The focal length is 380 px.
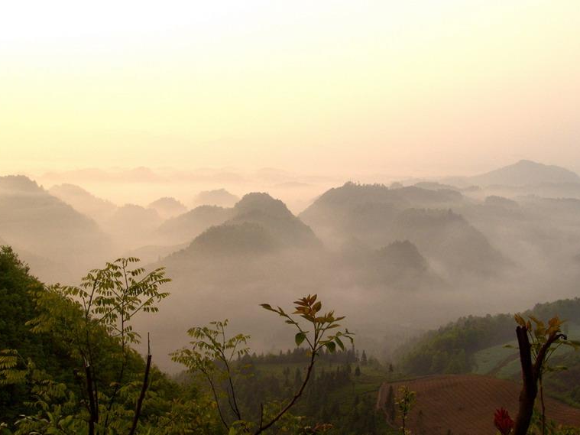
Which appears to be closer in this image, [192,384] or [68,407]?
[68,407]

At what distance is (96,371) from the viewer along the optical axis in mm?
24523

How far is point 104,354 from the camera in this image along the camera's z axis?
2774 centimetres

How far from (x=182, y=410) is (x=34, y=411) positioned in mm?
14776

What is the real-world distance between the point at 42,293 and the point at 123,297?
2149mm

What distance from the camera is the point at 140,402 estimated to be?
18.4 feet

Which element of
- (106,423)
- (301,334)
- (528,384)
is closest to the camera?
(528,384)

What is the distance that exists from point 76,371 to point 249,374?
718 cm

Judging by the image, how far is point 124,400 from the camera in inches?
1030

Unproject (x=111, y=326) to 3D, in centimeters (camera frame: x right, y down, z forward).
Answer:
(-561, 340, 1202)

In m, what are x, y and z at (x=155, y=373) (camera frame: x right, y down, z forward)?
(-10.76, 12.47, 30.63)

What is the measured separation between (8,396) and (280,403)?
689 inches

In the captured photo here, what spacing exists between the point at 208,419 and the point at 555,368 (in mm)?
11884

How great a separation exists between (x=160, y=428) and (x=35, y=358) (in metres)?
17.2

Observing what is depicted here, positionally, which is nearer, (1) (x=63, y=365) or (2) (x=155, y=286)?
(2) (x=155, y=286)

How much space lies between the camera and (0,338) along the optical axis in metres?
24.4

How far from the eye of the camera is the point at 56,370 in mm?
26972

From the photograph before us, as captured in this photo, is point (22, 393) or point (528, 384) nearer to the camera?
point (528, 384)

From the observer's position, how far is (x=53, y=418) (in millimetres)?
6917

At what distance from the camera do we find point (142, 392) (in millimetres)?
4919

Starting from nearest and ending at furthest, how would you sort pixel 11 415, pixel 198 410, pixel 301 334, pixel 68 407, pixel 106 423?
pixel 301 334 → pixel 106 423 → pixel 68 407 → pixel 198 410 → pixel 11 415

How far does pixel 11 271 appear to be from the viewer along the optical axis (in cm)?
3176

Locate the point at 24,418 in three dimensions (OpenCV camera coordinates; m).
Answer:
(-5.25, 3.98, 7.60)
